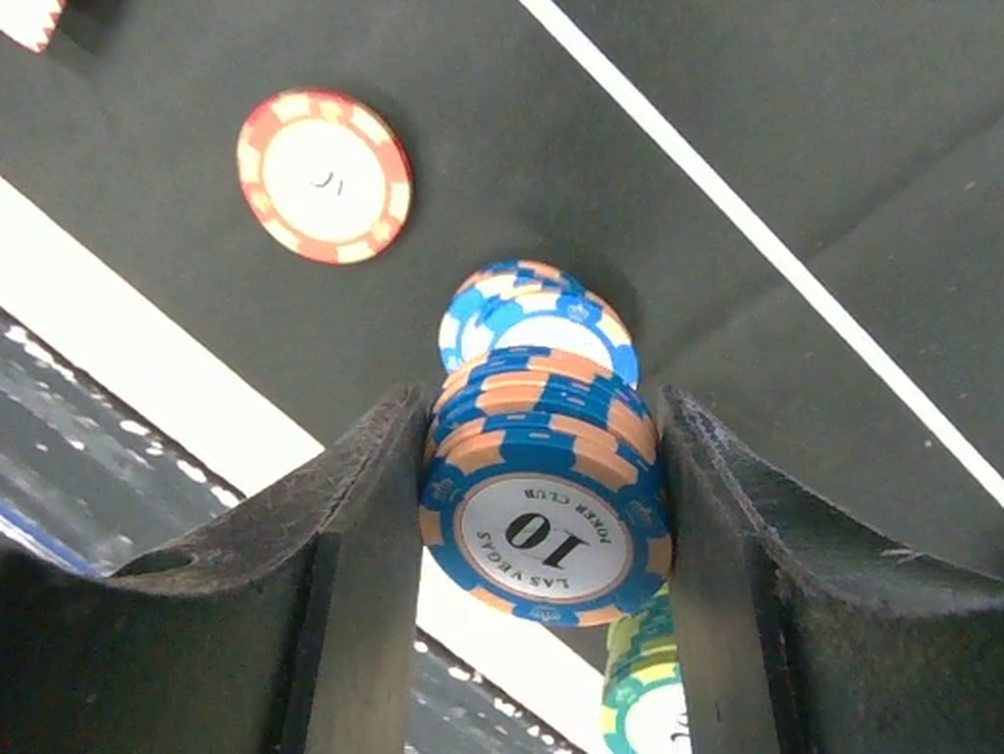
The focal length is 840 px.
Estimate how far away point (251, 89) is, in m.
0.19
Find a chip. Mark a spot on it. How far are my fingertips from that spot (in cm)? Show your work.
Where the fingertips would meet: at (543, 452), depth ~ 14.8 cm
Chip: at (326, 181), depth ~ 19.0 cm
Ahead = object depth - fingertip depth = 19.0 - 14.8 = 4.2 cm
Right of the fingertips ~ -5.0 cm
Down from the fingertips ~ -5.4 cm
Straight-line distance = sqrt(ahead**2 + right**2 + down**2) = sqrt(4.2**2 + (-5.0)**2 + (-5.4)**2) = 8.5 cm
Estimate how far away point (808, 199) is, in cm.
18.8
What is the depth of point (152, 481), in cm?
24.9
